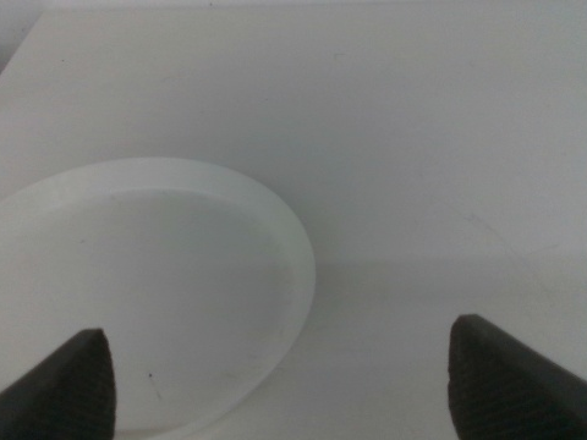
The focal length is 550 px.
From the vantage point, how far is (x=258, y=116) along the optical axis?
1.377 feet

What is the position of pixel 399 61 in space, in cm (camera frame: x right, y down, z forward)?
(9.2, -13.8, 48.9)

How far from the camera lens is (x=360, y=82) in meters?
0.461

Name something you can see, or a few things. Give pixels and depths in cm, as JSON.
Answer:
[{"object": "white bowl", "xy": [121, 293], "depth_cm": 27.8}]

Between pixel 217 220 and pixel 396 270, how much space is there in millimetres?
106

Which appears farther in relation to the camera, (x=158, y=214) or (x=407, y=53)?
(x=407, y=53)

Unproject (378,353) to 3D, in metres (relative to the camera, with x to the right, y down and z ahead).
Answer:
(0.039, 0.061, 0.254)

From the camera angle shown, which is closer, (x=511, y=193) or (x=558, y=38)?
(x=511, y=193)

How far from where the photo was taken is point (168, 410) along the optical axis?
9.02 inches

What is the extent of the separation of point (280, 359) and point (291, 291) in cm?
4.4

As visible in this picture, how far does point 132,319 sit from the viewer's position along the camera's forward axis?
266 mm

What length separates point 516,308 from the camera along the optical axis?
0.900 feet

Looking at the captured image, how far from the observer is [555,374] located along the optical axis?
0.297 feet

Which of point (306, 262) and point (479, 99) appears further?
point (479, 99)

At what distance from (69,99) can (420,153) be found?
27.8cm

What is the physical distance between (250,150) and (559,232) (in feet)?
0.653

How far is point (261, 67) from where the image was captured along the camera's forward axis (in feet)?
1.583

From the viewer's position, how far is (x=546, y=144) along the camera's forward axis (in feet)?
1.264
